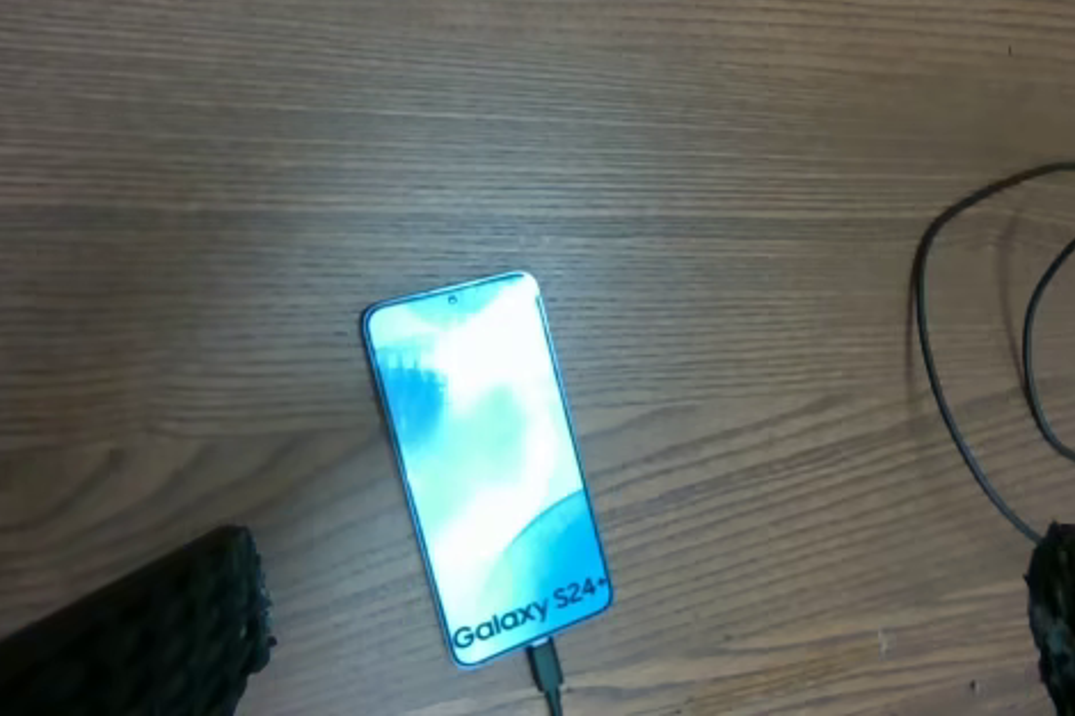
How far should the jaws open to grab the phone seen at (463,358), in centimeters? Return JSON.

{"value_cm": 7.3}

